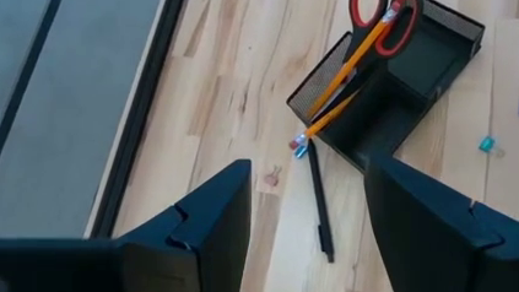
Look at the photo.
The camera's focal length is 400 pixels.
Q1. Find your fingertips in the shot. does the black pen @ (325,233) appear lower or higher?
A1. Lower

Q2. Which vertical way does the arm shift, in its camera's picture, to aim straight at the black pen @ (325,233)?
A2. Down

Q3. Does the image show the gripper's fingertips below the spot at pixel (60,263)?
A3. No

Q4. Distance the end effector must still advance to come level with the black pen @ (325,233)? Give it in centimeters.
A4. About 27.8 centimeters

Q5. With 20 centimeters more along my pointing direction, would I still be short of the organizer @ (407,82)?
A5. Yes

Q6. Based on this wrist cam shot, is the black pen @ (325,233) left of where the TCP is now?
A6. No

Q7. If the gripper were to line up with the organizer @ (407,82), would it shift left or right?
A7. Right

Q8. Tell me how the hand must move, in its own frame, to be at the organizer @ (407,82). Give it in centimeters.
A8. 14.8 centimeters to the right; 8.5 centimeters down; 36.1 centimeters forward

